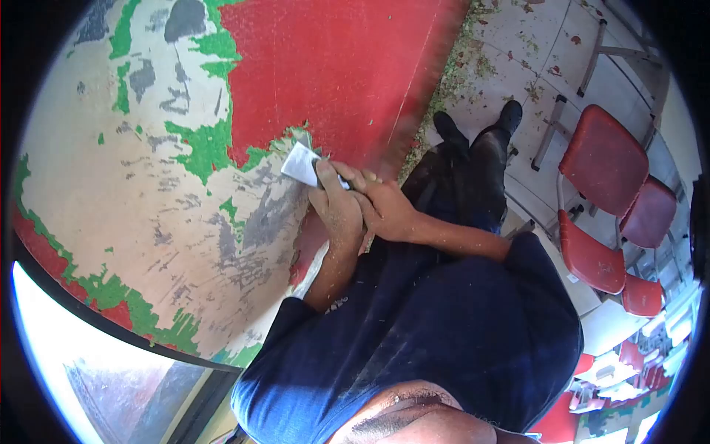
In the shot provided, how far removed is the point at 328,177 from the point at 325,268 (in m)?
0.143

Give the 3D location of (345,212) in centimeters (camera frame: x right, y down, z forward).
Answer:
(-1.9, -2.4, 27.8)

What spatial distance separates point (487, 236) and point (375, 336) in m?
0.241

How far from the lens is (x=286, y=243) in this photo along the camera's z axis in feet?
1.197

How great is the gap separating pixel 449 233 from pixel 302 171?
22.4cm

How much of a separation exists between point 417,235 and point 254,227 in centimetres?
21.7

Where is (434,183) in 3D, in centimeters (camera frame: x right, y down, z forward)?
(17.3, -11.4, 51.1)

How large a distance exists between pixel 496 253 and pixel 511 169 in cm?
109.0

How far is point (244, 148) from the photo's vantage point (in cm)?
17.0

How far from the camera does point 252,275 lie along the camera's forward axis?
0.981ft

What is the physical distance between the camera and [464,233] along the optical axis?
326 millimetres

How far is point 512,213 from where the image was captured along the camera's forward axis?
0.925 metres

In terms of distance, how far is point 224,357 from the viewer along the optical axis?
0.312 metres

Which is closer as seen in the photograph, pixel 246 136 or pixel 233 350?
pixel 246 136

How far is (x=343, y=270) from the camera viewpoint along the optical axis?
0.344 metres

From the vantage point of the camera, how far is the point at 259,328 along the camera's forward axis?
0.425m

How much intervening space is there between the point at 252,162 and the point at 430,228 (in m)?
0.248

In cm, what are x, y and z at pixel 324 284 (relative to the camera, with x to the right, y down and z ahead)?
(-6.0, 8.6, 36.5)

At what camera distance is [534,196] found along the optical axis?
1.079 metres

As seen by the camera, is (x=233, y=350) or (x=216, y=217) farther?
(x=233, y=350)
